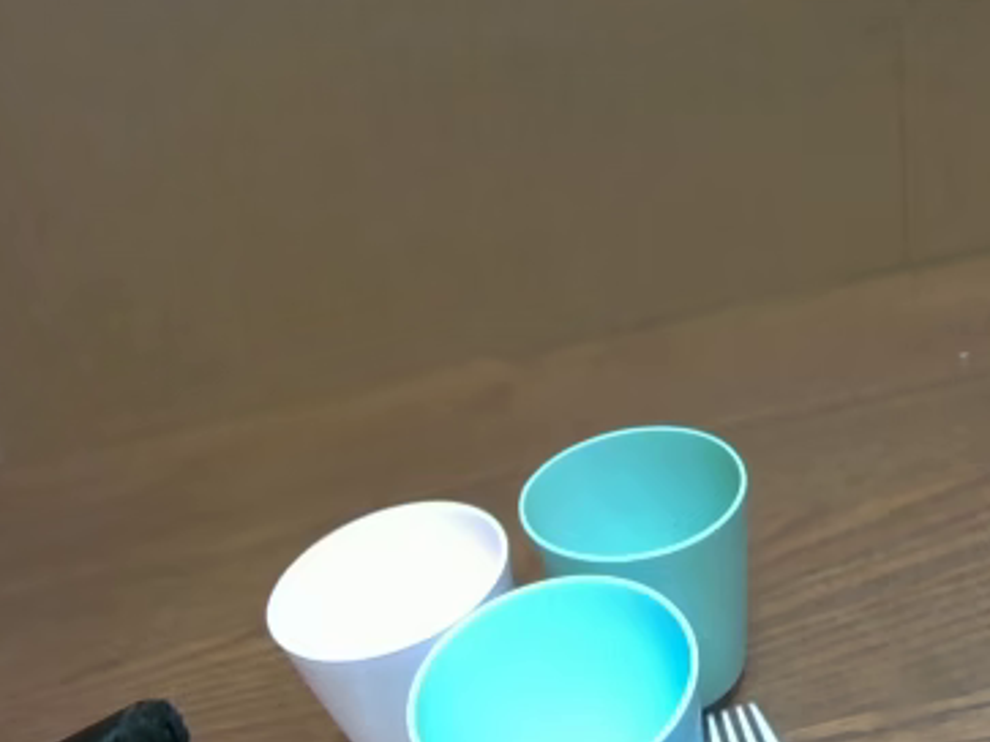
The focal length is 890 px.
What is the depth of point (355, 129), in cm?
53.2
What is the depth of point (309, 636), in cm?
27.5
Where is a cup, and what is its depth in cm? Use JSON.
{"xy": [399, 571], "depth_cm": 30.3}
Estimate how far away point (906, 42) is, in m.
0.541
